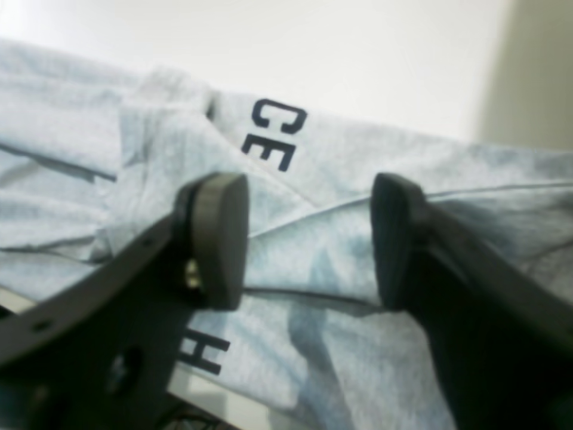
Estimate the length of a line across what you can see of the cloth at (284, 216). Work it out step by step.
Physical size ~ 17.7 cm
Opposite edges: (251, 397), (305, 108)
Size in pixels = sqrt((305 - 251)**2 + (397 - 108)**2) = 294 px
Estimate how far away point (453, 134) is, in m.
0.189
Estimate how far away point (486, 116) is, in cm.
18.6
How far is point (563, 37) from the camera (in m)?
0.182
